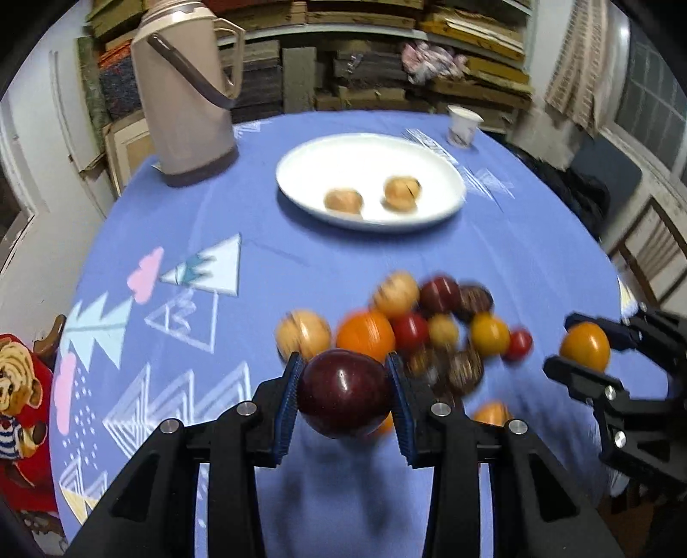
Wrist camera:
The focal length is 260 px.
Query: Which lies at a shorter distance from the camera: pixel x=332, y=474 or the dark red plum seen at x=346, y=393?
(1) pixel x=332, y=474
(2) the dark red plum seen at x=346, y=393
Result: 2
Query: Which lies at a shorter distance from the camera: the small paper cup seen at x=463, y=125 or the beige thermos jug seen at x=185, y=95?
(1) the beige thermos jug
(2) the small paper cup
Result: 1
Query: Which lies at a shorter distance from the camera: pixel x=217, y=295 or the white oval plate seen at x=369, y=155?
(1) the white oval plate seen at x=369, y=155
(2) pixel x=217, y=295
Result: 2
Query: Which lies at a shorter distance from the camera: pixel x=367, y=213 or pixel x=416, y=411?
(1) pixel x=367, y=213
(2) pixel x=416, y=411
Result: 2
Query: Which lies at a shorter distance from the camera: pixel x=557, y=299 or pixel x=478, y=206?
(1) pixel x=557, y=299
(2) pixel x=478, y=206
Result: 1
